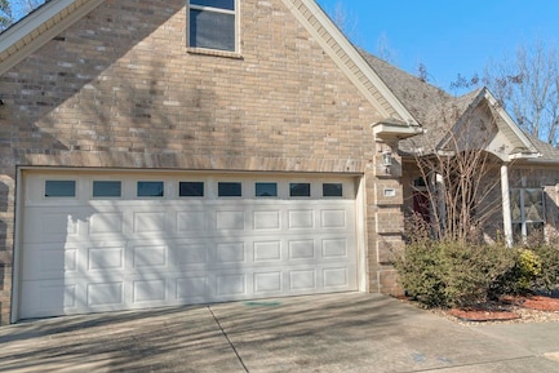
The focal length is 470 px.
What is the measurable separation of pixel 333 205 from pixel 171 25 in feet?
15.6

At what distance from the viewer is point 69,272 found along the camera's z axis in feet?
26.6

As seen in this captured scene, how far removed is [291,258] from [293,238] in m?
0.41

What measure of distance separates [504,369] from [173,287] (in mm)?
5521

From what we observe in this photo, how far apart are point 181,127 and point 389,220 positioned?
15.0 ft

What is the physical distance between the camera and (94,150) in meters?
7.97

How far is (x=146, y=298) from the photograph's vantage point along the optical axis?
27.9 ft

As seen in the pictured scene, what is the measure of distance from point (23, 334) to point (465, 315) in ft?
22.6

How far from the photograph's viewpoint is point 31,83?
305 inches

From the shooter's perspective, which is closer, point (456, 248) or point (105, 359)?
point (105, 359)

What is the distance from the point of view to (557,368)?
542 cm

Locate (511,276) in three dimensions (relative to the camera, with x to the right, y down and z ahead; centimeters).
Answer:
(457, 176, 914)

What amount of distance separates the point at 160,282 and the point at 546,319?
6681 mm

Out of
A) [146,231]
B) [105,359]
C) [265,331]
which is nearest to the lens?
[105,359]

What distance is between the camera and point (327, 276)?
9.62 metres

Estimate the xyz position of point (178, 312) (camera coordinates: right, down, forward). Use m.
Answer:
(-1.71, 2.15, 8.21)

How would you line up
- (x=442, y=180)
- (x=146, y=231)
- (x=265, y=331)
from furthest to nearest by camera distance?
(x=442, y=180) → (x=146, y=231) → (x=265, y=331)

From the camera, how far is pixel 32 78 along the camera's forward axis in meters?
7.75

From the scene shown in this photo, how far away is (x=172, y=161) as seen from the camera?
8311 millimetres

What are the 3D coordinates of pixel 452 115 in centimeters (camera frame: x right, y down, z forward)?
(408, -168, 1077)

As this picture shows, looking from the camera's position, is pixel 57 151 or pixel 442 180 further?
pixel 442 180

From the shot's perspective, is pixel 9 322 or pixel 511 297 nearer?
pixel 9 322

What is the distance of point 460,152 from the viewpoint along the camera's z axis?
400 inches
